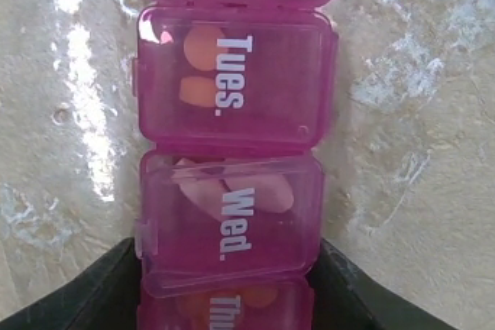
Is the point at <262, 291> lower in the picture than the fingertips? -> Yes.
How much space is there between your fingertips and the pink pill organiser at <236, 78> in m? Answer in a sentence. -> Distance from the claw tips to the pink pill organiser at <236, 78> is estimated at 0.053 m.
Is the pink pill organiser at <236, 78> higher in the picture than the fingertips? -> Yes.
